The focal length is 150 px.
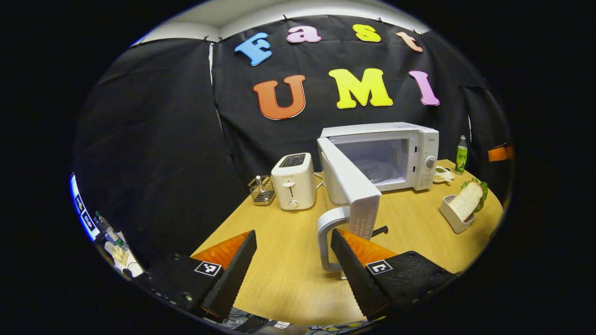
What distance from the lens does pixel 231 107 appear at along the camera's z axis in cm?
72.7

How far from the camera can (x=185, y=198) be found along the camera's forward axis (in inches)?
22.97

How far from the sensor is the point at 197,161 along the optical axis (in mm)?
640

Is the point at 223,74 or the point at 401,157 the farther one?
the point at 223,74

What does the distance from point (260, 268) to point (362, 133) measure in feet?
1.561

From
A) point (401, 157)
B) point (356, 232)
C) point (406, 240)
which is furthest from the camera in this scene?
point (401, 157)

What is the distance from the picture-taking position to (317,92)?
69.8 centimetres

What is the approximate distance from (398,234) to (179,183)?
880 mm

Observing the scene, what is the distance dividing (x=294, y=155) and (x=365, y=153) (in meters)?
0.302

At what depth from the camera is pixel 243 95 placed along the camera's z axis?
709 millimetres

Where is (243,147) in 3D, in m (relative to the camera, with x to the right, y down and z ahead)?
(-0.312, -0.147, 0.819)

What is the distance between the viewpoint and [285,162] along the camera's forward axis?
52.1 cm

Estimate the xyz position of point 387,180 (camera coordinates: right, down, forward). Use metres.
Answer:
(0.321, 0.044, 0.460)

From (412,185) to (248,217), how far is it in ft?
1.963

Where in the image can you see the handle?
(328, 237)

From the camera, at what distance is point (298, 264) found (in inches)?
10.48

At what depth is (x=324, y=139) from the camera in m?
0.378

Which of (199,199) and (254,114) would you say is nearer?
(199,199)
